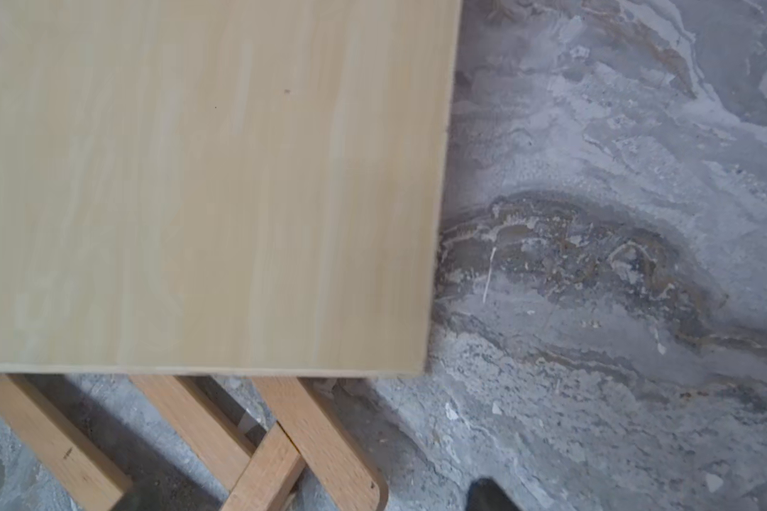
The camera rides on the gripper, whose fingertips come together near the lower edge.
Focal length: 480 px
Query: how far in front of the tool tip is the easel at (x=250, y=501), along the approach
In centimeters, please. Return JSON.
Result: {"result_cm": 7.1}
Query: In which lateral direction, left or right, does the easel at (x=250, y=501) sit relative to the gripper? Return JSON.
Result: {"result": "left"}
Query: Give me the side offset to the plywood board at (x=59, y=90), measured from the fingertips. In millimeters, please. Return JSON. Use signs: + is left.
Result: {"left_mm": 87}
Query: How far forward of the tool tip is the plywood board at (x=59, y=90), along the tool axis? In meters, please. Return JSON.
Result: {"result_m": 0.101}
